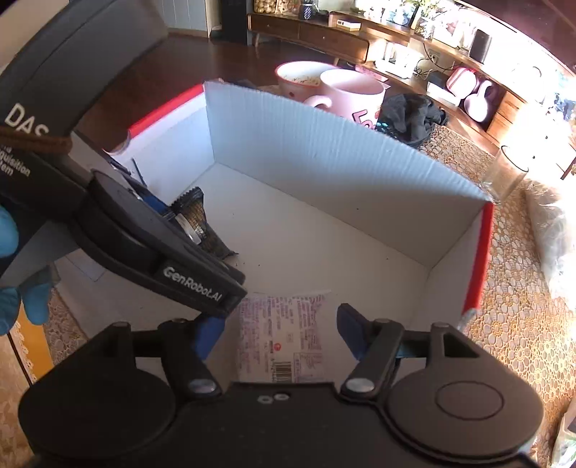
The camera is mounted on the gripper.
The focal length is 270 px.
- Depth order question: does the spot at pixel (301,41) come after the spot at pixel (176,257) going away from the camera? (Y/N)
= Y
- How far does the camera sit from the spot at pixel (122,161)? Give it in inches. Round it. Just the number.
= 7
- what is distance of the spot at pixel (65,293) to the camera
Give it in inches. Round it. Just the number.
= 8
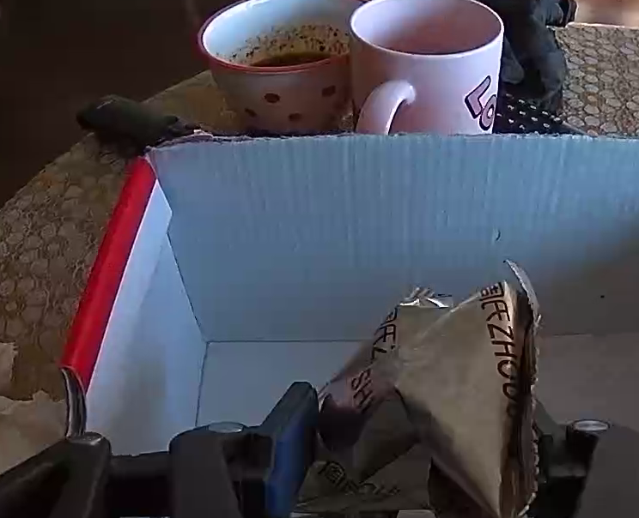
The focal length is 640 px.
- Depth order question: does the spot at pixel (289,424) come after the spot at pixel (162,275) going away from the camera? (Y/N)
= N
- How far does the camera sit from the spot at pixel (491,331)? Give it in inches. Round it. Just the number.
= 5
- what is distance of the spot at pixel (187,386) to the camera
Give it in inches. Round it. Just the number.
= 10
